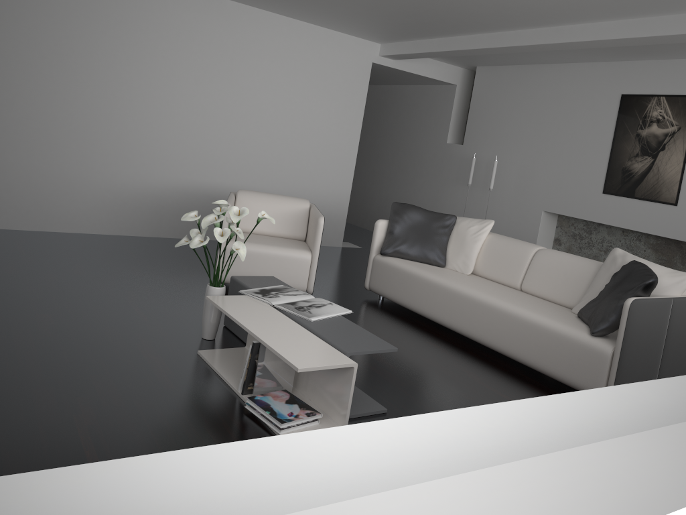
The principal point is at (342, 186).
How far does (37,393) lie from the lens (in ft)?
7.98

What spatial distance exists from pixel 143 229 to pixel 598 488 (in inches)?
228

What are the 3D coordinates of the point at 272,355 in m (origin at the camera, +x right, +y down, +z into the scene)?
(-0.32, 0.77, 2.70)

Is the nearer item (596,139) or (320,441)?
(320,441)

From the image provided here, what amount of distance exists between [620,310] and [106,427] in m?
2.66

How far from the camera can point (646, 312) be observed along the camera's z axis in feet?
10.6

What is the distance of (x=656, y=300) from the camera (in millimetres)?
3287

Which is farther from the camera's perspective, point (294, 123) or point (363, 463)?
point (294, 123)

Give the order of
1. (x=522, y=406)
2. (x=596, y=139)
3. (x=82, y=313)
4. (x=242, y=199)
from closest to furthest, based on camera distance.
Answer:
(x=522, y=406)
(x=82, y=313)
(x=242, y=199)
(x=596, y=139)

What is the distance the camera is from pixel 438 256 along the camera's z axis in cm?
477

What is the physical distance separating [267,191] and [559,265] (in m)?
3.40

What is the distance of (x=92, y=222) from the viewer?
18.5 ft

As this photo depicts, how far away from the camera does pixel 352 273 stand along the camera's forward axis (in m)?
5.77

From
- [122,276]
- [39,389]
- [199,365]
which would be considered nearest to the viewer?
[39,389]

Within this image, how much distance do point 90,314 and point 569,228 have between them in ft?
16.5

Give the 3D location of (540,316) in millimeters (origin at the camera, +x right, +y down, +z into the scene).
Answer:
(1206, 795, 3606)

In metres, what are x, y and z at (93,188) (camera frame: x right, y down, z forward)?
(-2.37, 0.02, 5.59)

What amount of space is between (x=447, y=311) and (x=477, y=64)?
13.7ft

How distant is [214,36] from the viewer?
601 centimetres

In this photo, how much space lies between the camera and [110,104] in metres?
5.57

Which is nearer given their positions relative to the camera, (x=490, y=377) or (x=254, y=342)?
(x=254, y=342)

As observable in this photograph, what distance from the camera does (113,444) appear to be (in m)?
2.15

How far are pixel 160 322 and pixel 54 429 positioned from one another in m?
1.33
